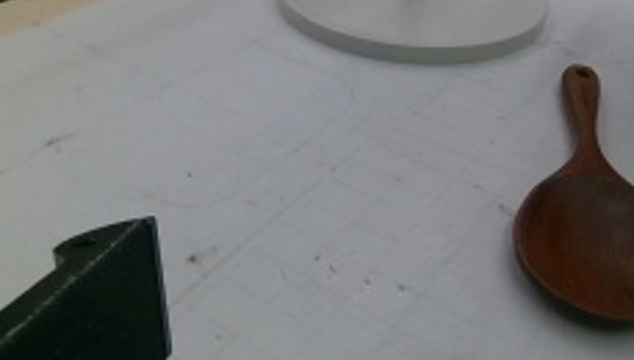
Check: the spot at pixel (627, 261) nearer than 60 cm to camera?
Yes
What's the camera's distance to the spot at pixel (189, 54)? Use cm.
~40.5 cm
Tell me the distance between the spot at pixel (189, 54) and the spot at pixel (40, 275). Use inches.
~7.6 in
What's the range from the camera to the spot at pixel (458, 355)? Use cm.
~21.9 cm
